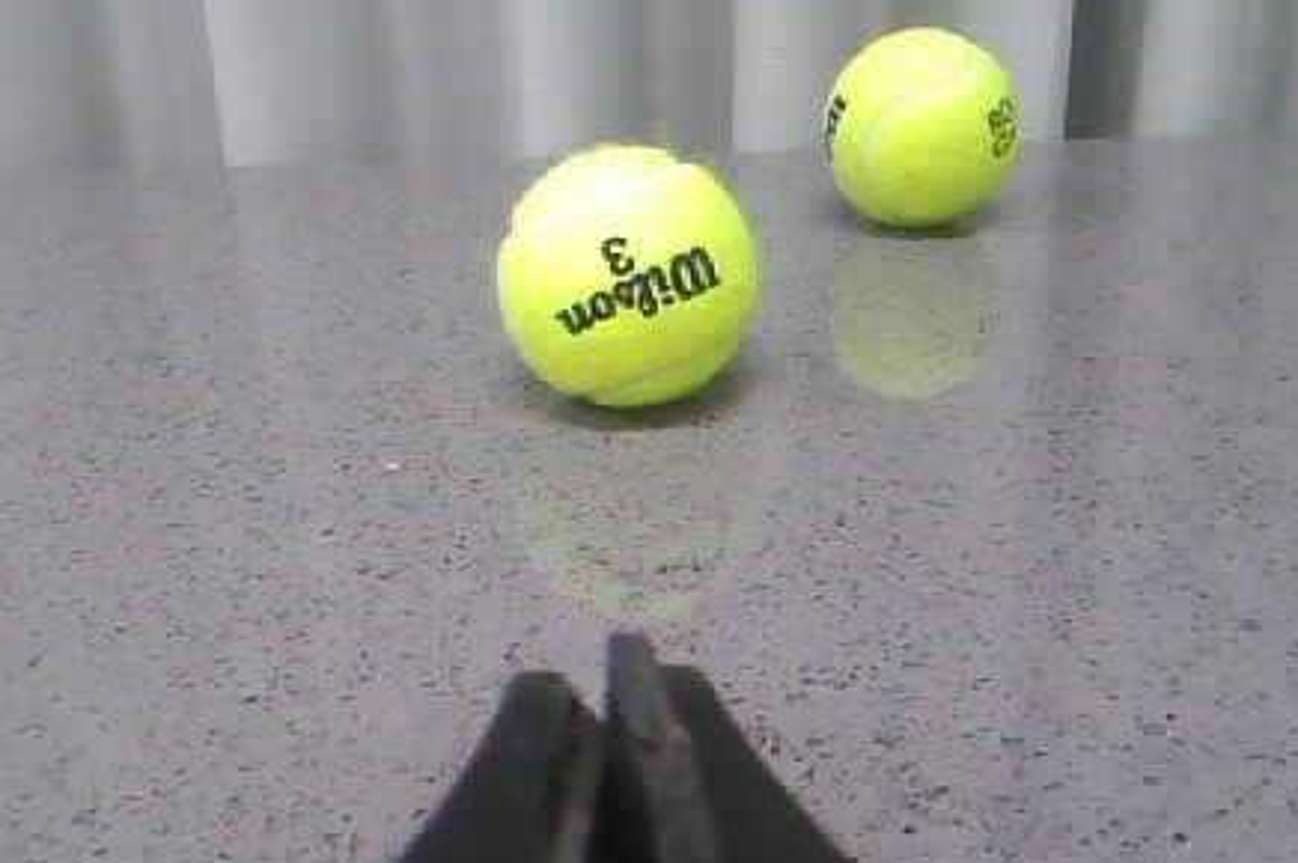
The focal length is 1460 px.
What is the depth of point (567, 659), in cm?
28.0
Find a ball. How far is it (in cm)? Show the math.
Position in the image: (924, 111)
Endpoints: (919, 28), (919, 224)
Apparent size = 224 - 28 = 196 px
Physical size ≈ 6.6 cm
Distance from the camera = focal length * physical size / apparent size = 1460 * 6.6 / 196 = 49.2 cm
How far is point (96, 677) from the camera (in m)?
0.282
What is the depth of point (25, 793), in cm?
25.1
